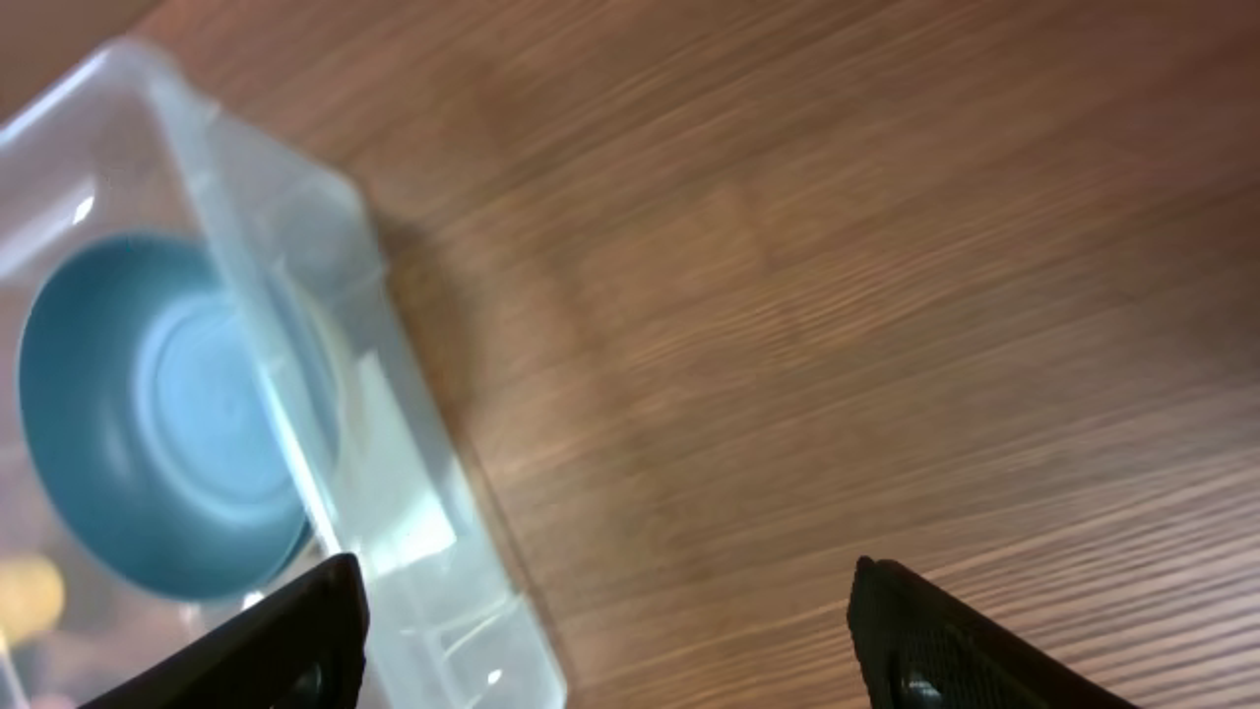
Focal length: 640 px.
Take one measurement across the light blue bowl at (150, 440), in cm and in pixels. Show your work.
Physical size ≈ 19.6 cm
Edge pixels: (86, 249), (207, 596)
Apparent size = √((207 − 86)² + (596 − 249)²) = 367 px
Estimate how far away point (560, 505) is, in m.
0.356
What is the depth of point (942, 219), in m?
0.306
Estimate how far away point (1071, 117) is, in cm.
29.2
